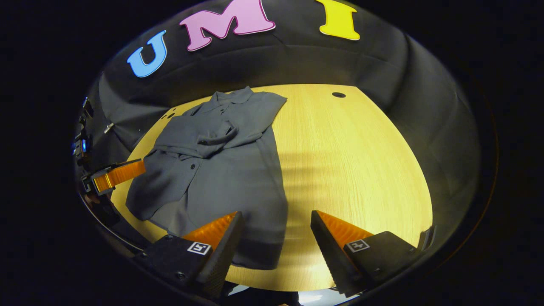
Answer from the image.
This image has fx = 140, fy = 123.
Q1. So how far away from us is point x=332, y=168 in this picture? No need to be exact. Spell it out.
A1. Twenty-three centimetres.

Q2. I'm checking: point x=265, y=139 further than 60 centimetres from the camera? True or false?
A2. False.

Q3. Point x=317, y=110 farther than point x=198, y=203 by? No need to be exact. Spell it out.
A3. Fifteen centimetres.

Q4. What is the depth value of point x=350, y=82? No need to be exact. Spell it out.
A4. Forty-eight centimetres.

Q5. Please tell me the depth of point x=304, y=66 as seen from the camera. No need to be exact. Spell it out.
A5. Forty-four centimetres.

